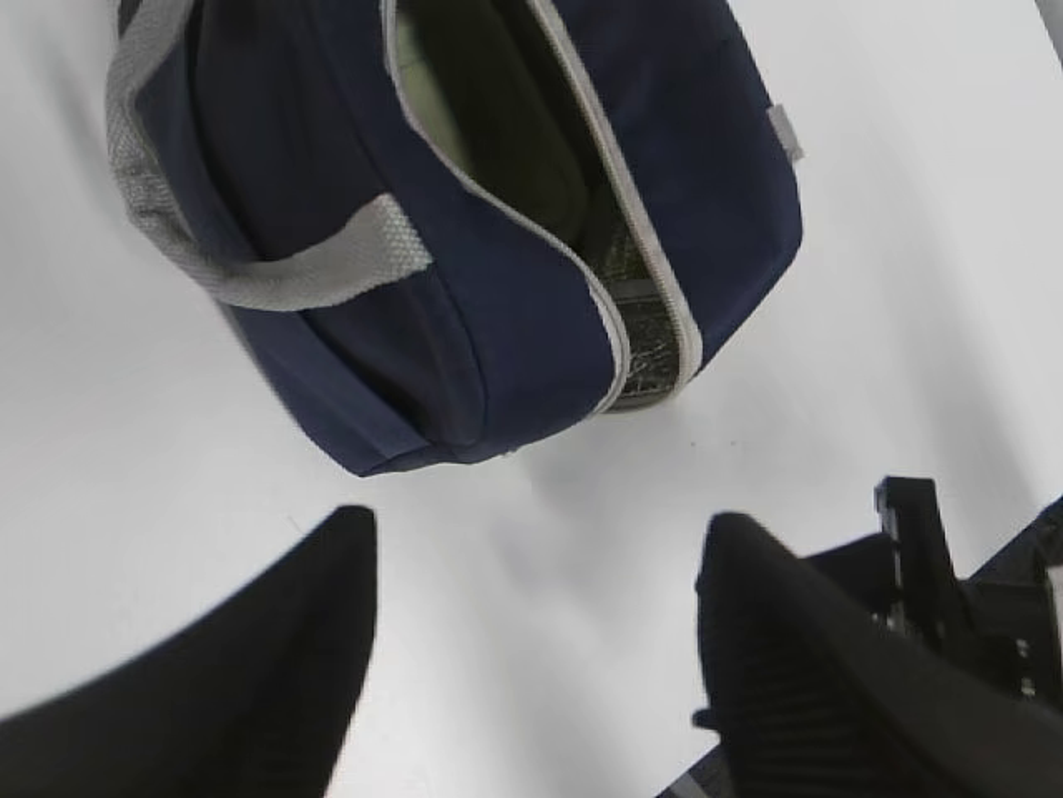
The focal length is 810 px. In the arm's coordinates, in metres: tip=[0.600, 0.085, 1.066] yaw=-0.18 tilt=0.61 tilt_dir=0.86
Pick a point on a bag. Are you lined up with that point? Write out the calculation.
Bag: at (482, 225)
Spot straight below the gripper: (335, 518)
Offset right in the picture ≈ 0.007 m
Offset up in the picture ≈ 0.077 m
Picture right, in the arm's axes = (cos(yaw), sin(yaw)) = (cos(-0.18), sin(-0.18)) = (0.984, -0.179)
Picture up, in the arm's axes = (-sin(yaw), cos(yaw)) = (0.179, 0.984)
Move = offset right × picture right + offset up × picture up = 0.007 × (0.984, -0.179) + 0.077 × (0.179, 0.984) = (0.021, 0.075) m
Goal = tip + move = (0.600, 0.085) + (0.021, 0.075) = (0.621, 0.160) m
Distance to move = √(0.021² + 0.075²) = 0.078 m
Lined up (within 0.02 m)? 0.078 ≥ 0.02, so no
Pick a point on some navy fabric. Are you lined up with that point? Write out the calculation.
Navy fabric: at (670, 65)
Spot straight below the gripper: (335, 518)
Offset right in the picture ≈ 0.083 m
Offset up in the picture ≈ 0.153 m
Picture right, in the arm's axes = (cos(yaw), sin(yaw)) = (cos(-0.18), sin(-0.18)) = (0.984, -0.179)
Picture up, in the arm's axes = (-sin(yaw), cos(yaw)) = (0.179, 0.984)
Move = offset right × picture right + offset up × picture up = 0.083 × (0.984, -0.179) + 0.153 × (0.179, 0.984) = (0.109, 0.136) m
Goal = tip + move = (0.600, 0.085) + (0.109, 0.136) = (0.709, 0.221) m
Distance to move = √(0.109² + 0.136²) = 0.174 m
Lined up (within 0.02 m)? 0.174 ≥ 0.02, so no
